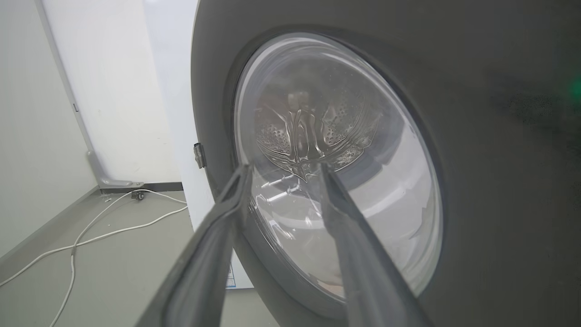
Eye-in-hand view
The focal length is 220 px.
Query: depth from camera for the point at (110, 213)
Result: 102.7 cm
Query: Out of the point at (69, 139) and the point at (63, 251), which one is the farther away?
Result: The point at (69, 139)
Query: From this vantage point, how far off is the point at (121, 228)?
Result: 93.2 cm
Query: What's the camera depth reading for the point at (81, 43)?
Result: 86.9 cm
Query: Looking at this photo, what's the depth of the point at (154, 124)?
Result: 102.9 cm
